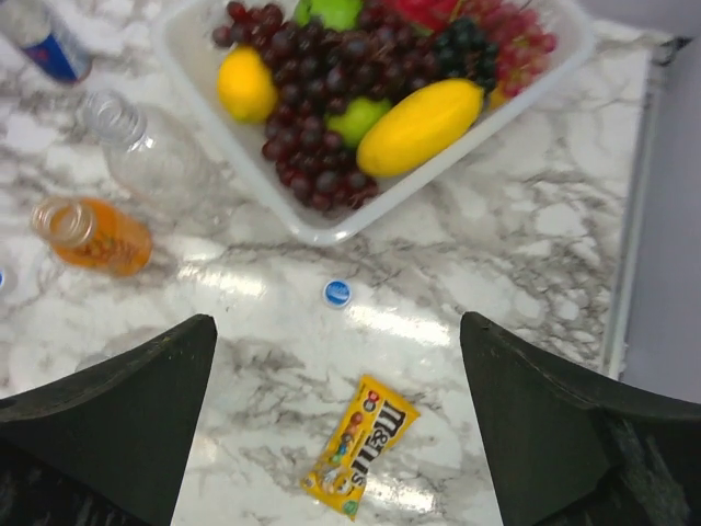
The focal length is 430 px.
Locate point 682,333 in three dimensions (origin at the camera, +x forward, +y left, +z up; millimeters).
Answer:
(410, -318, -66)

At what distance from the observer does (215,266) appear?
44.4cm

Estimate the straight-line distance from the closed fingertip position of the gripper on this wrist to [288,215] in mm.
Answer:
215

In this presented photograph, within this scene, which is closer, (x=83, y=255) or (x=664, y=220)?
(x=83, y=255)

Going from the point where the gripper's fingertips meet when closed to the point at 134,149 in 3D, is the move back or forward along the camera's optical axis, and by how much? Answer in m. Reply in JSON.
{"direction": "forward", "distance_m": 0.124}

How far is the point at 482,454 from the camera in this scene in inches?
16.65

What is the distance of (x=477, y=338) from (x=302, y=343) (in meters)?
0.32

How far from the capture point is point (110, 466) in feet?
0.28

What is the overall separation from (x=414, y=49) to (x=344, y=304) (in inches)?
10.19

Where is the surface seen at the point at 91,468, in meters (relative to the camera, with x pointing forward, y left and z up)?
(0.079, 0.049, -0.038)

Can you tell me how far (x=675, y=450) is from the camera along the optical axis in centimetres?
5.0

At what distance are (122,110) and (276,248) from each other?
0.22m

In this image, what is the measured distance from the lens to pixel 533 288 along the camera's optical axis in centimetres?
45.7

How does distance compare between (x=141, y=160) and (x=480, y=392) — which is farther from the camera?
(x=141, y=160)

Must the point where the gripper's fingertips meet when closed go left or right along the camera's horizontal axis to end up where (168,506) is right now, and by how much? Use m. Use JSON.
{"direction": "left", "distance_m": 0.043}

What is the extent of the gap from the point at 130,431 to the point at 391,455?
1.209ft

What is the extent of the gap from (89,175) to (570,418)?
51.2cm

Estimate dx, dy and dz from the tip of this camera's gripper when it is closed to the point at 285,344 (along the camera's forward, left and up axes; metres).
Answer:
(0.284, 0.062, -0.060)

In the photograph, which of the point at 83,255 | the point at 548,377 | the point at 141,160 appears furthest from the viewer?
the point at 83,255

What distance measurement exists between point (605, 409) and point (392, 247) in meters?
0.40

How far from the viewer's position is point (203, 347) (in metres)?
0.14

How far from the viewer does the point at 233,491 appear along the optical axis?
0.41 meters

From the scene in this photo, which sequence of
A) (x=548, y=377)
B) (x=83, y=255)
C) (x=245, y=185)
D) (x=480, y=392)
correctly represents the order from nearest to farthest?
(x=548, y=377), (x=480, y=392), (x=83, y=255), (x=245, y=185)

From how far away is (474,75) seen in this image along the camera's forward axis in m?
0.41

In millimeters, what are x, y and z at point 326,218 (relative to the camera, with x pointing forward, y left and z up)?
(418, 26, 45)

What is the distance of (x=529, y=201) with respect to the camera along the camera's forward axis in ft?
1.56

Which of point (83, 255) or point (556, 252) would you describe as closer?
point (83, 255)
